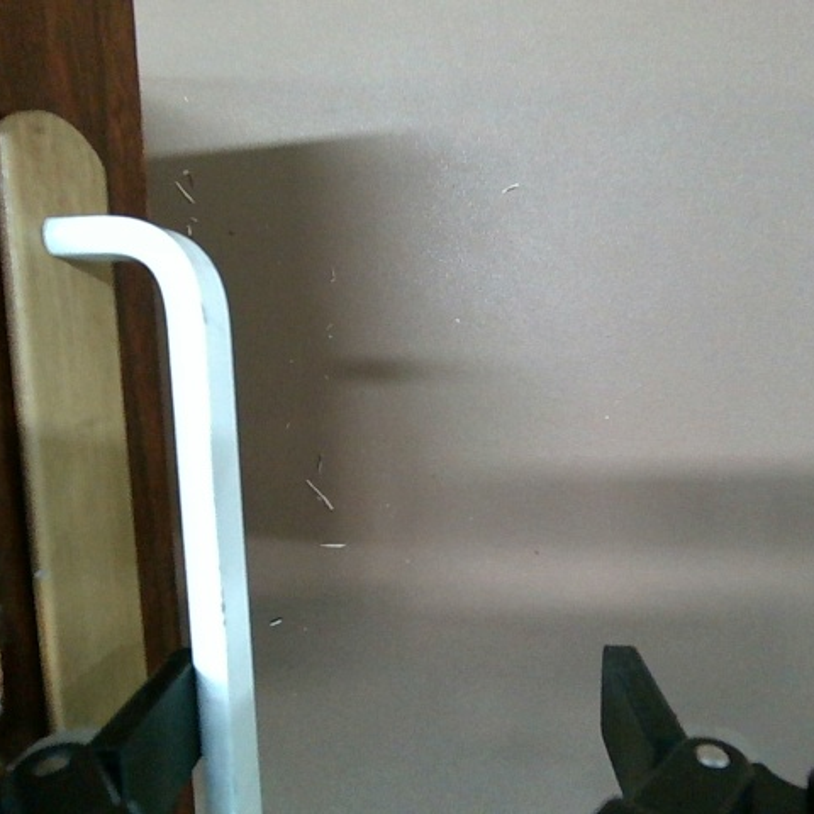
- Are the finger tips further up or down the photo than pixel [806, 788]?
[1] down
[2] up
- [2]
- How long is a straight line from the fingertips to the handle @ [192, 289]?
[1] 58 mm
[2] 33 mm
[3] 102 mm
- [3]
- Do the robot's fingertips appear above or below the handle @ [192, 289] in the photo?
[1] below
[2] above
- [1]
